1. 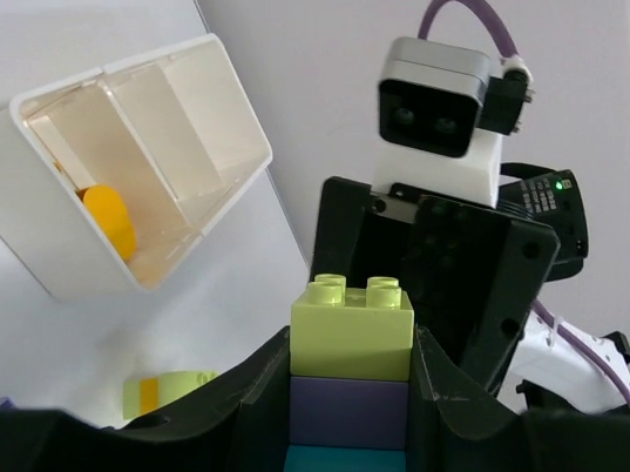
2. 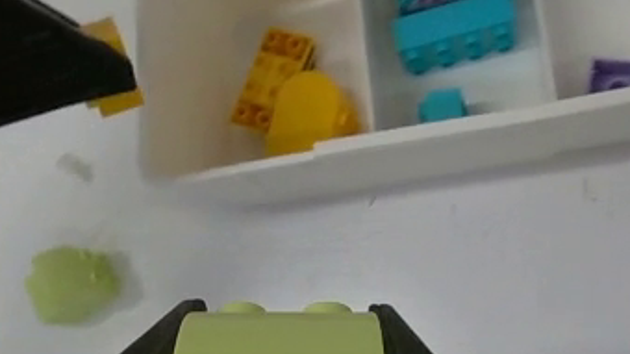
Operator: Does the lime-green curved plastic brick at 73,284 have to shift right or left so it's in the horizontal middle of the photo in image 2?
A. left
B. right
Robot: B
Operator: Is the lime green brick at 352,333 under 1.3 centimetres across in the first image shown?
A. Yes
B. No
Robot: B
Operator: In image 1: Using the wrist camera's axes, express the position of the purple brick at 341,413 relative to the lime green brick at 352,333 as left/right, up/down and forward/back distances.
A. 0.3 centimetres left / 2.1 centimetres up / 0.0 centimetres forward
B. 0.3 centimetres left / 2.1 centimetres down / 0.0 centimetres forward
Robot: B
